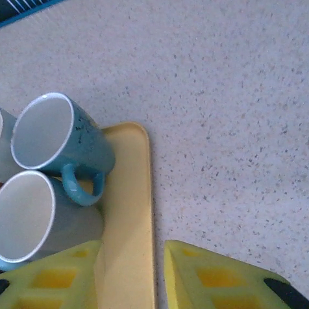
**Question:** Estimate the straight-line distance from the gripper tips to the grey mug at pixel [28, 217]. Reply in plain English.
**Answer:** Distance from the fingertips to the grey mug at pixel [28, 217]: 208 millimeters.

